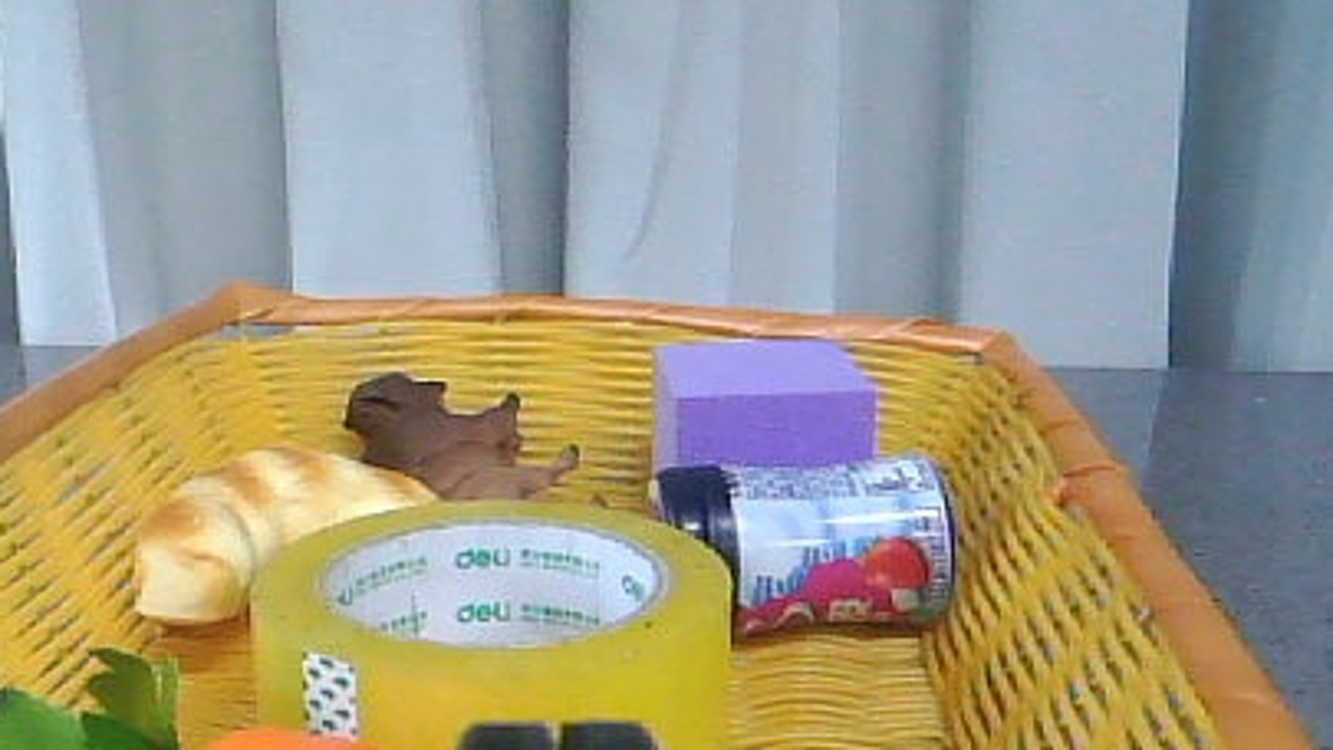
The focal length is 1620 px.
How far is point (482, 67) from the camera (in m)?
0.699
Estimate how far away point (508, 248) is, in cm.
74.2
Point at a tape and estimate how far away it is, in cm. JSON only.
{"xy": [567, 583], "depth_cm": 40.0}
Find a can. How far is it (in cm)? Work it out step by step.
Pixel: (850, 541)
Edges: (801, 468), (811, 622)
Apparent size = sqrt((811 - 801)^2 + (622 - 468)^2) = 154 px
Actual size ≈ 4.2 cm
Depth = focal length * actual size / apparent size = 1620 * 4.2 / 154 = 44.2 cm
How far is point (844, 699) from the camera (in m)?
0.410
